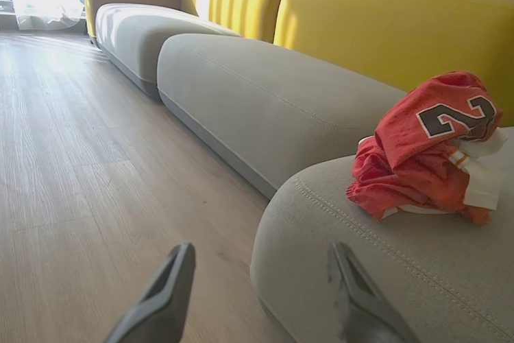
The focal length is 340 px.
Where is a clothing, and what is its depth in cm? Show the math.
Location: (420, 173)
Edges: (424, 212), (430, 79)
Span in pixels = √((430 − 424)² + (212 − 79)²) = 133 px
True span ≈ 16.1 cm
Depth = focal length × true span / span in pixels = 340 × 16.1 / 133 = 41.2 cm
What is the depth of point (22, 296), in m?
0.664
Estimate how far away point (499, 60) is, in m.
0.984
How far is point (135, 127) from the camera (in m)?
1.449
